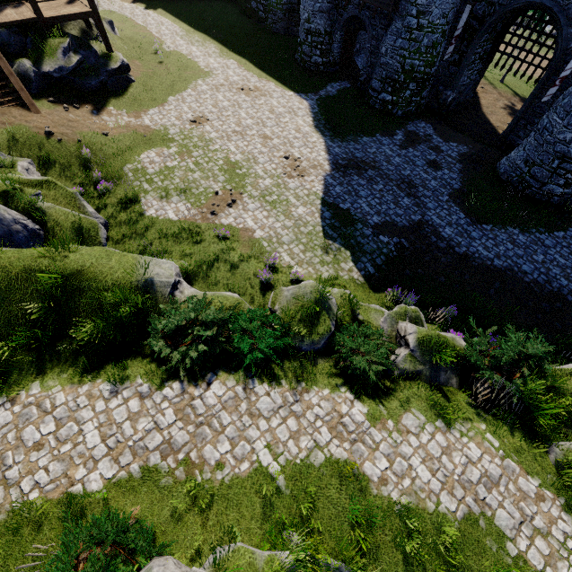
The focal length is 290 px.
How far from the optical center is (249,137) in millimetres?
18047

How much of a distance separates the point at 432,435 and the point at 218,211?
12.6m

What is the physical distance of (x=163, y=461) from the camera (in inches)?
261

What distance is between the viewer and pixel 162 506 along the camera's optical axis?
615 centimetres

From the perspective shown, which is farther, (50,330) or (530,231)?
(530,231)

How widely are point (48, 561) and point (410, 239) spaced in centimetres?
1607

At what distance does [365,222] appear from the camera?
1464cm

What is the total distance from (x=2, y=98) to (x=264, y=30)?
2366 cm

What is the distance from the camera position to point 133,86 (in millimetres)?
20193

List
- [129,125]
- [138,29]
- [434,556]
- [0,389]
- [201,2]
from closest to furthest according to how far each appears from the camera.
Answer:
[434,556] → [0,389] → [129,125] → [138,29] → [201,2]

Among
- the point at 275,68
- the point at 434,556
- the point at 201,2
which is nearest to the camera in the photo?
the point at 434,556

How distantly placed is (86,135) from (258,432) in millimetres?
18356

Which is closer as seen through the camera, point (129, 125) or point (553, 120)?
point (553, 120)

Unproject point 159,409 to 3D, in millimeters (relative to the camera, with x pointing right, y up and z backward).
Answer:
(-3117, -3048, -7091)

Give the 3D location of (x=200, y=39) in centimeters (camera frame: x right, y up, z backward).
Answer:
(-772, 2240, -2601)

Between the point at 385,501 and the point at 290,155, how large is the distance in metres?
16.8

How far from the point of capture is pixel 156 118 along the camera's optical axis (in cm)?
1866

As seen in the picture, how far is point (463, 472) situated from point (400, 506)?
1.90 meters

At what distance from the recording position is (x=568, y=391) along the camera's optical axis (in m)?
8.63

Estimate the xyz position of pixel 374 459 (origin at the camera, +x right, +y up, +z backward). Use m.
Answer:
(2.21, -4.34, -7.21)

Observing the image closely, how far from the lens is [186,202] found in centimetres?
1470

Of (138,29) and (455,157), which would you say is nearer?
(455,157)

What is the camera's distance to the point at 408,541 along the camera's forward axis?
638 centimetres
